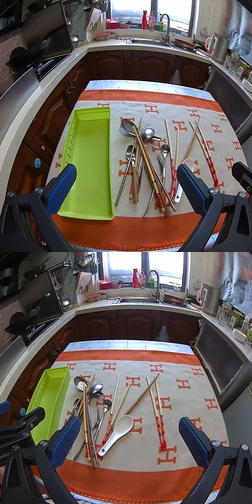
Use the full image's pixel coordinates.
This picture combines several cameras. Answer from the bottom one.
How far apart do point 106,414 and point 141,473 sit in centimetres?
18.4

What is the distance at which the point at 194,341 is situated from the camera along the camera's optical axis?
37.83 inches

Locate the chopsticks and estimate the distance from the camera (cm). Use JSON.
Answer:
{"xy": [116, 391], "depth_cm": 36.5}

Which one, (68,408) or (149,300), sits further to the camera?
(149,300)

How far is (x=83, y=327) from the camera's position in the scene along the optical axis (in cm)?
96.8

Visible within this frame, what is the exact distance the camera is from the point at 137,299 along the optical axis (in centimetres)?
107.1

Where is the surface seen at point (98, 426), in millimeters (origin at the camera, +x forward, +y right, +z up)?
(288, -72, -126)

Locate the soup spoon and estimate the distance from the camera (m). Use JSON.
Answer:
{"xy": [118, 431], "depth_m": 0.277}

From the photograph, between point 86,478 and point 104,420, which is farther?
point 104,420

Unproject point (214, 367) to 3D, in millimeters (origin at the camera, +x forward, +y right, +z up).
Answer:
(681, 629, 85)

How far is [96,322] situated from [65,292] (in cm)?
51.2

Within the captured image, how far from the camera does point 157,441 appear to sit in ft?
0.843

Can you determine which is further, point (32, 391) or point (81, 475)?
point (32, 391)

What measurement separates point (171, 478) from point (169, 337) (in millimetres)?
1049

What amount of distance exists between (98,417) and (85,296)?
130.2 centimetres

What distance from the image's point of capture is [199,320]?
2.635 feet

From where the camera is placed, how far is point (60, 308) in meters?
0.747

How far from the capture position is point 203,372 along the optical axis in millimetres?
415

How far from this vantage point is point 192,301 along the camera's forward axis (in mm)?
944
